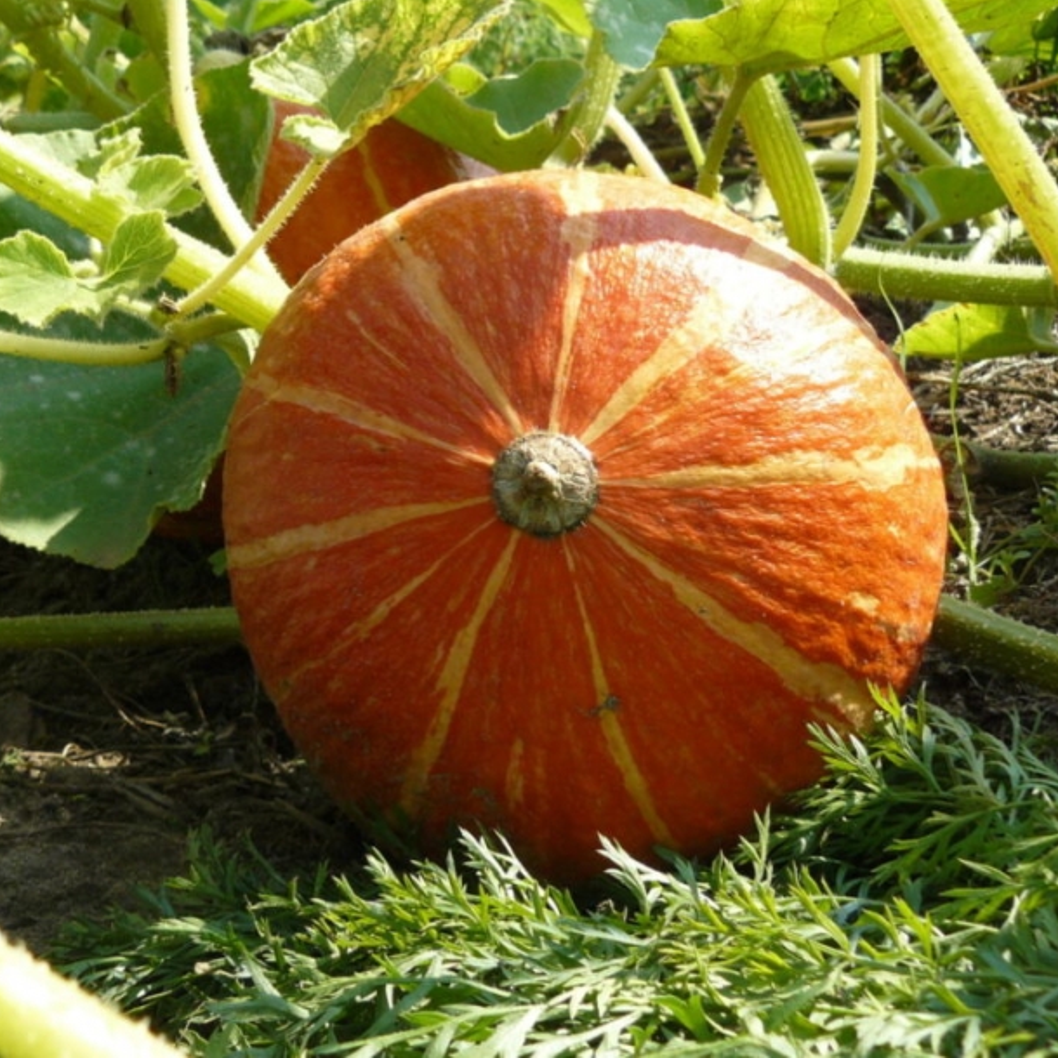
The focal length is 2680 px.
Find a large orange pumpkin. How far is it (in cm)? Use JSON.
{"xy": [574, 516], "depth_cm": 80.3}
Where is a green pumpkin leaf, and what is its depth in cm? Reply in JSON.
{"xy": [860, 6], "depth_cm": 83.4}
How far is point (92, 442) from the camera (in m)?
0.991
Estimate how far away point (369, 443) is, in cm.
83.3
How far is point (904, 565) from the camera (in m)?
0.831
